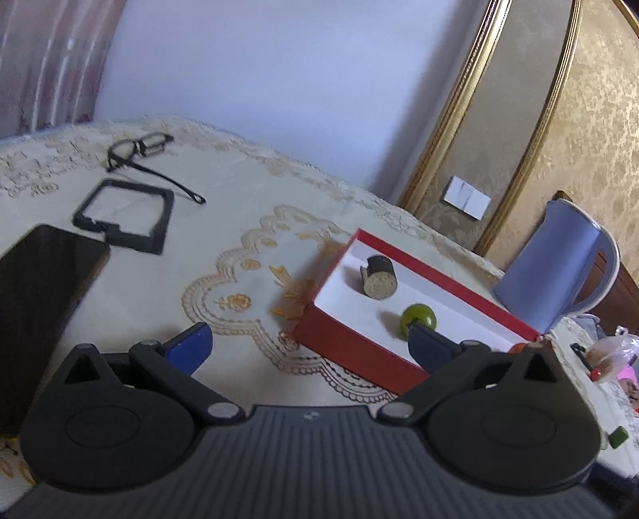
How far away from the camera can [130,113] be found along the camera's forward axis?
2.857 ft

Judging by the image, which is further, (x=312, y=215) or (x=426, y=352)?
(x=312, y=215)

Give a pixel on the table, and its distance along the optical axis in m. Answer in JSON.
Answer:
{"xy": [256, 224], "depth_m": 0.330}

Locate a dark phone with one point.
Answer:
(44,304)

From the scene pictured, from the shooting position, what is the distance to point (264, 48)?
78.7 cm

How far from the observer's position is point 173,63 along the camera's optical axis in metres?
0.799

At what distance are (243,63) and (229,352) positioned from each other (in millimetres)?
946

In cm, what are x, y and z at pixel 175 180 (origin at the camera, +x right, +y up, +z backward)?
(-17.5, 9.3, -34.8)

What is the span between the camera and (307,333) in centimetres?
19.7

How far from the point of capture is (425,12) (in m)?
0.698

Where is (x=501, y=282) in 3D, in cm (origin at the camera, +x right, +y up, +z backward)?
(36.6, -5.7, -48.9)

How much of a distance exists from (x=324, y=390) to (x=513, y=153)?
103.3 cm

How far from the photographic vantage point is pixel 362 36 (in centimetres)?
76.2

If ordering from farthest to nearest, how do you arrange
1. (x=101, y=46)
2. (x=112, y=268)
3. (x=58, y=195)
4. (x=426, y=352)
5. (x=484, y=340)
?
(x=101, y=46)
(x=484, y=340)
(x=58, y=195)
(x=112, y=268)
(x=426, y=352)

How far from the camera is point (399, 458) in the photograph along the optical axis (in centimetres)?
4.4

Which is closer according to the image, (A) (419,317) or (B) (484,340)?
(A) (419,317)

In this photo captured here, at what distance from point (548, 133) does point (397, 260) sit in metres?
0.959

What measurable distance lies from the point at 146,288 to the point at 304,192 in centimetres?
35.6

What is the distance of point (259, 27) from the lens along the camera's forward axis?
753 millimetres
